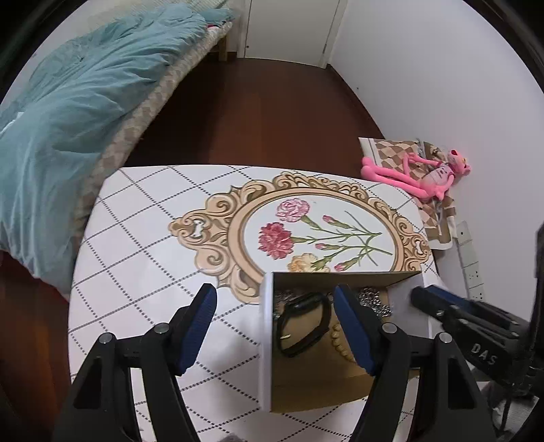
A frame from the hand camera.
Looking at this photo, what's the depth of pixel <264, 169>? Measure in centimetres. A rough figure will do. 30 cm.
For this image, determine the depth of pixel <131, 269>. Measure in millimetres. 208 mm.
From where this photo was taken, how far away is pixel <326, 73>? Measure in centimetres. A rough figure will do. 161 cm.
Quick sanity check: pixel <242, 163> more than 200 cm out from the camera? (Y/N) N.
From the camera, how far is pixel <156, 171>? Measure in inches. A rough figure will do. 11 in.
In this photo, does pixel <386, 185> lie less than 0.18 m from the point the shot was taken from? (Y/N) N.
